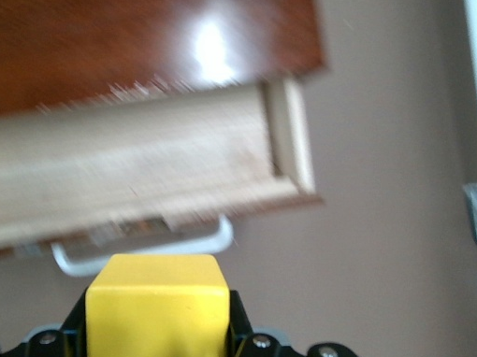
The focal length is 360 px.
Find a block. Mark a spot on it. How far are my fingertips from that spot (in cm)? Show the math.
Where the fingertips would meet: pixel (164, 308), depth ≈ 16.4 cm
Block: pixel (158, 308), depth ≈ 13.0 cm
Ahead = object depth - fingertip depth = 13.0 - 16.4 = -3.4 cm
Right of the fingertips ≈ 0.0 cm
Down from the fingertips ≈ -1.2 cm
Straight-line distance = √(ahead² + right² + down²) = √((-3.4)² + 0.0² + (-1.2)²) = 3.6 cm
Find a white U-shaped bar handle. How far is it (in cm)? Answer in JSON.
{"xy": [218, 241], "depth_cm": 35.4}
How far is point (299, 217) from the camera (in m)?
0.522
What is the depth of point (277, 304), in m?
0.519
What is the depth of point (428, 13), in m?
0.539
